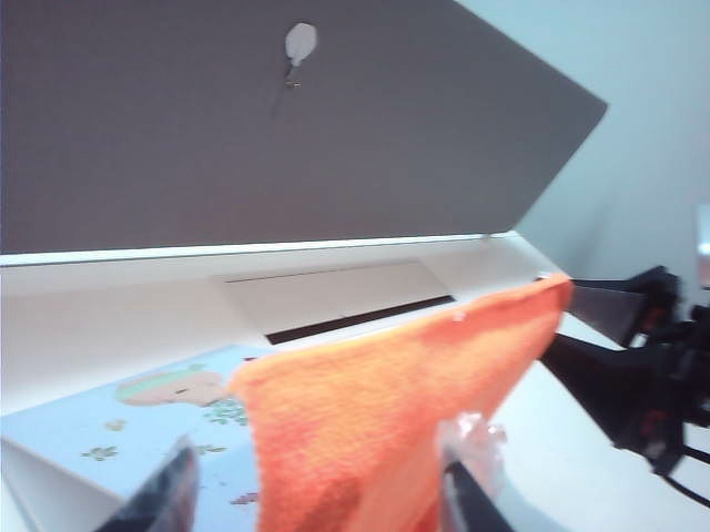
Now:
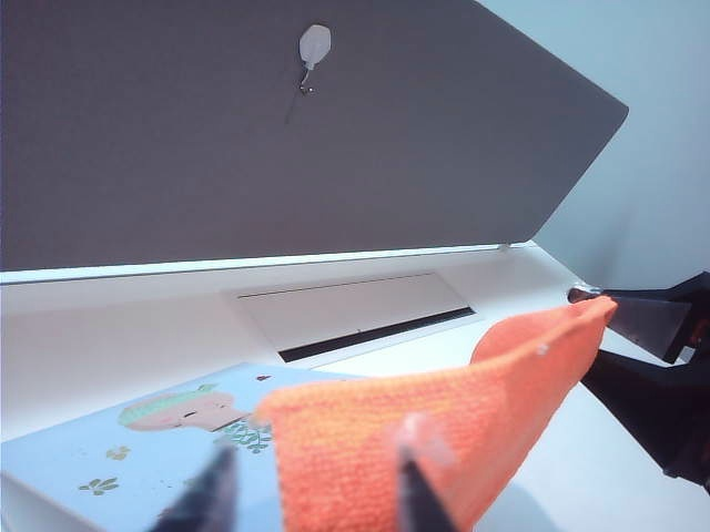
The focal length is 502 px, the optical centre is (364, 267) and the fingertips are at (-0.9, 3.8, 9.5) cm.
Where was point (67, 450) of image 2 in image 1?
[67, 422]
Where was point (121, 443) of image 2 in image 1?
[118, 416]
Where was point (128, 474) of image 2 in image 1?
[126, 443]
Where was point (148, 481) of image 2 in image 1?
[144, 449]
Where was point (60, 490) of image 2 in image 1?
[63, 457]
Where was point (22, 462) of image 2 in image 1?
[26, 432]
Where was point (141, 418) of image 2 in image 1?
[135, 394]
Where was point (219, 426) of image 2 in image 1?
[209, 402]
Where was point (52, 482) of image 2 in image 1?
[56, 450]
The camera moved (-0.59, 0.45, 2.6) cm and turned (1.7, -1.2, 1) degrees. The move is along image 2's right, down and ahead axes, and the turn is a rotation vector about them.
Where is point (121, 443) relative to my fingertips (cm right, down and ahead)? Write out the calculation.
Match in image 1: (118, 416)
Lens distortion: small, but there's too little parallax to triangulate reliably
Estimated depth ≈ 27.8 cm
Right of the camera ≈ -13.3 cm
Down from the camera ≈ 9.7 cm
Offset = (right, down, depth) - fingertips = (-13.3, 9.7, 27.8) - (-0.9, 3.8, 9.5) = (-12.4, 5.9, 18.3) cm
If I closed now, would that point be between the fingertips? no
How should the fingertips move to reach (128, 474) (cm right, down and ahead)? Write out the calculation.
Match in image 1: (126, 443)
Lens distortion: small
Without the rotation = (126, 443) rotated by (-1.7, 1.2, -1) degrees = (139, 462)
Shift in y = 462 - 474 = -12 px
Pixels from centre = 462 - 267 = 195 px
Depth = (focal length * move down - pixels from centre * move ahead) / shift = (502 * 0.45 - 195 * 2.6) / (-12) = (225.9 - 507) / (-12) = -281.1 / (-12) = 23.4 cm
Right of the camera = (x - centre x) * depth / focal length = (128 - 364) * 23.4 / 502 = -11.0 cm
Down from the camera = (y - centre y) * depth / focal length = (474 - 267) * 23.4 / 502 = 9.6 cm
Offset = (right, down, depth) - fingertips = (-11.0, 9.6, 23.4) - (-0.9, 3.8, 9.5) = (-10.1, 5.8, 13.9) cm
If I closed now, would that point be between the fingertips? no
